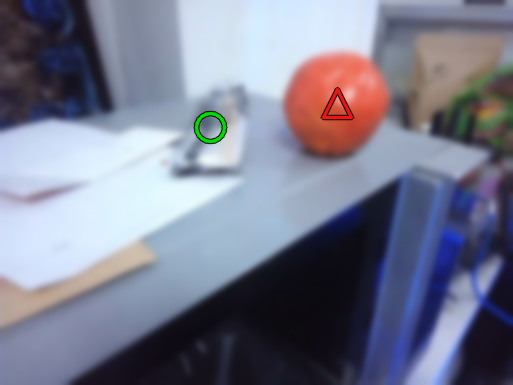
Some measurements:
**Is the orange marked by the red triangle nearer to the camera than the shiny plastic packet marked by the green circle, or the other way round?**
the orange

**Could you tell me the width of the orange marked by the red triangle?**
about 7.3 centimetres

